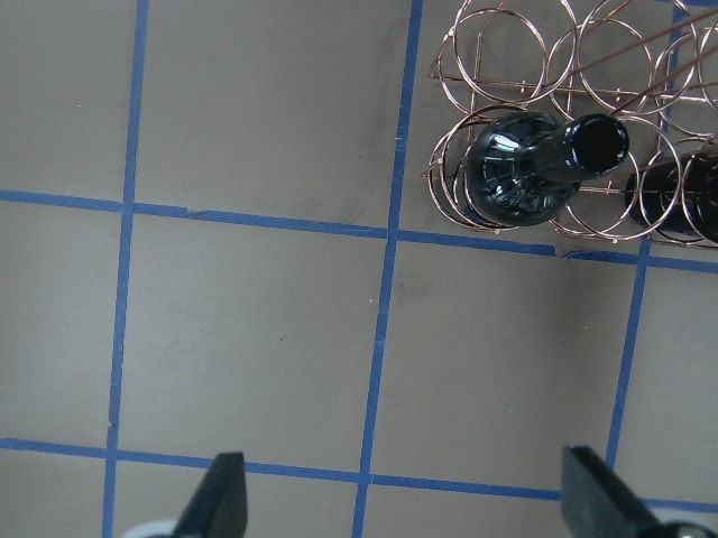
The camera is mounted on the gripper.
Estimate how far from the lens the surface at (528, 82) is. 472 millimetres
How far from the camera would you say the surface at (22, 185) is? 474 millimetres
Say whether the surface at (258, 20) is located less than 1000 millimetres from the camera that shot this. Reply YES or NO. YES
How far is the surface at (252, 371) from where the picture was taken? 494 millimetres
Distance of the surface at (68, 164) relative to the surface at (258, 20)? 216 millimetres
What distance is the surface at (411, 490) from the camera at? 508 millimetres
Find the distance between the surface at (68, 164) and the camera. 472 millimetres
